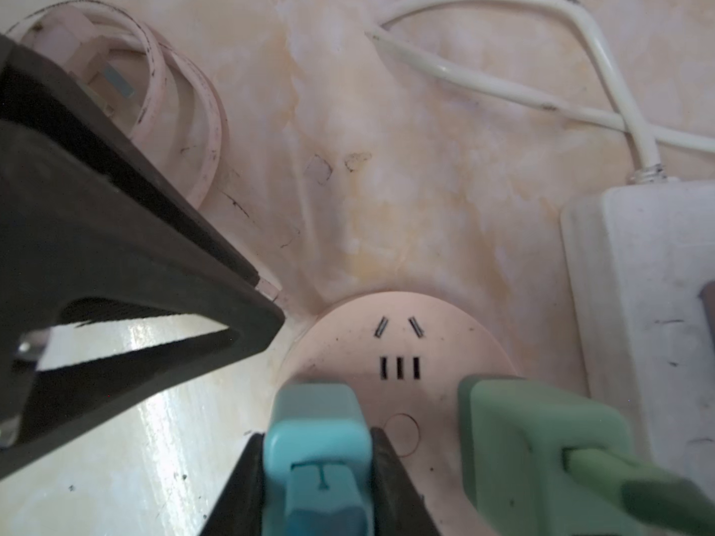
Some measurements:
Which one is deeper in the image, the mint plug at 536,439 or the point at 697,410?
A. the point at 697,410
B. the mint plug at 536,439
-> A.
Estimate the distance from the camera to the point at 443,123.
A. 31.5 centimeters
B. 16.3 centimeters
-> B.
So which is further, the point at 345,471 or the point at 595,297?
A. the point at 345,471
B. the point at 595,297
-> B.
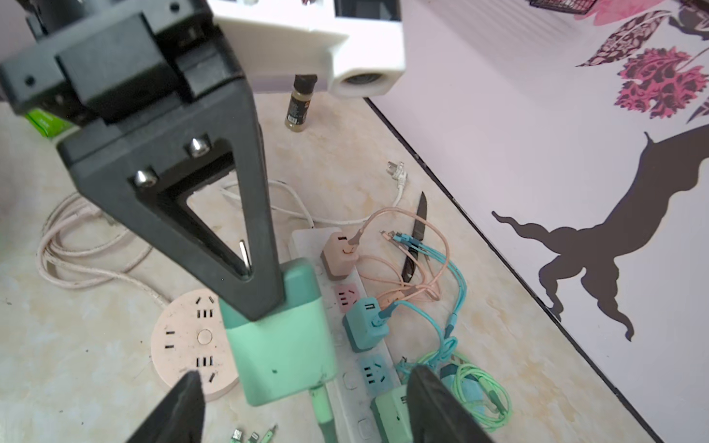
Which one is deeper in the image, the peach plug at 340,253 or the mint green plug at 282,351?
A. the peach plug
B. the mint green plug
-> A.
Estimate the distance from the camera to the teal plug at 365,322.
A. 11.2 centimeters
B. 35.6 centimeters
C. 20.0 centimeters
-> B.
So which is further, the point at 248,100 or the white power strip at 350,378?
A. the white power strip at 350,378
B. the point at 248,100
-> A.
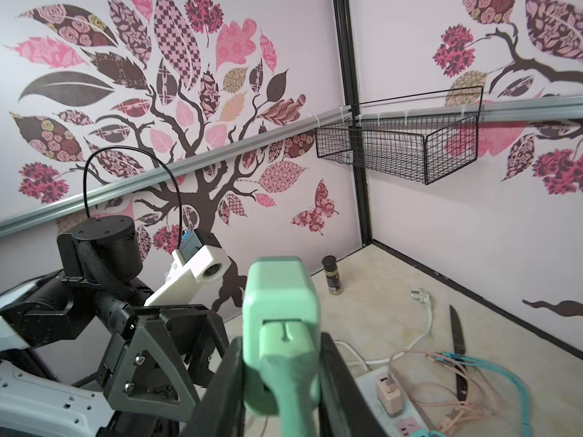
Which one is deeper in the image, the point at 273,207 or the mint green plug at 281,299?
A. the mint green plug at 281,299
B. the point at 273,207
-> B.
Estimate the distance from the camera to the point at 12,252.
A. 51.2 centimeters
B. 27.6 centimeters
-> A.
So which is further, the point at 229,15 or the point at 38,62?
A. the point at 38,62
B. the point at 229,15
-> B.
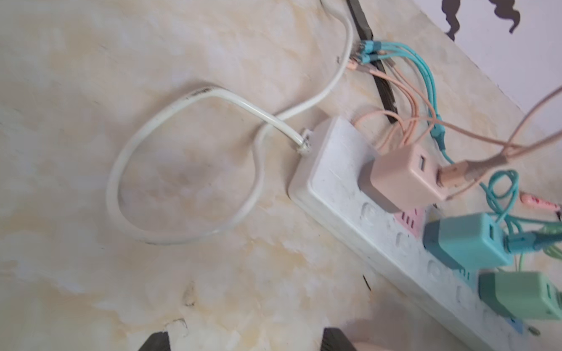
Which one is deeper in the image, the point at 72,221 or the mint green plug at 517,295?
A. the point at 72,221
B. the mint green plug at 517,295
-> B.
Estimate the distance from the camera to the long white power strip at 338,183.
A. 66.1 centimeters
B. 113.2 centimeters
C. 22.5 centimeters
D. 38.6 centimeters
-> C.
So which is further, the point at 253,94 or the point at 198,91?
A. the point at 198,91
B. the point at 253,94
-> B.
